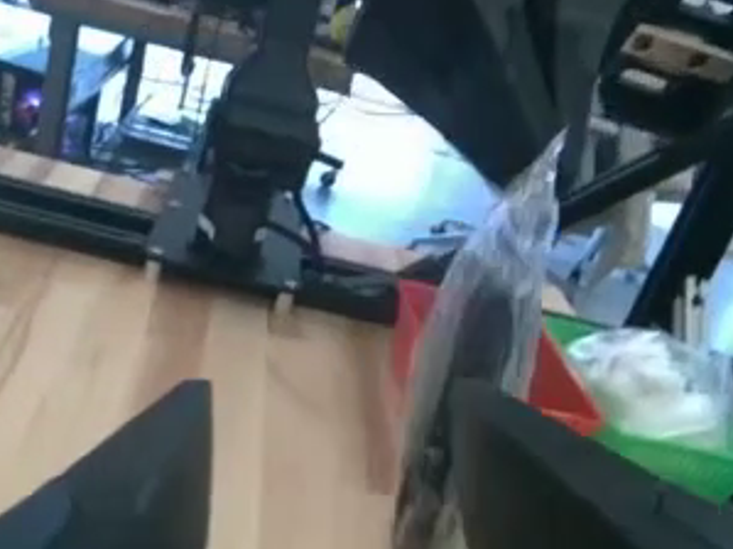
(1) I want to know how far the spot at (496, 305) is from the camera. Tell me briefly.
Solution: About 15.7 centimetres from the camera.
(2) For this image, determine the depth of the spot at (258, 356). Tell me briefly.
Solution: Close to 56.3 centimetres.
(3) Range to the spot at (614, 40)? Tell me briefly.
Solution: About 22.8 centimetres from the camera.
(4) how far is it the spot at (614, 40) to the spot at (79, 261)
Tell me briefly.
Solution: Just about 47.9 centimetres.
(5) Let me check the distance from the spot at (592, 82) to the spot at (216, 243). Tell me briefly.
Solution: Roughly 46.2 centimetres.
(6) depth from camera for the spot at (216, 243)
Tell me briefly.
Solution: Estimated at 63.2 centimetres.
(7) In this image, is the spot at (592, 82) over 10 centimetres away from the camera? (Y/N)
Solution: Y
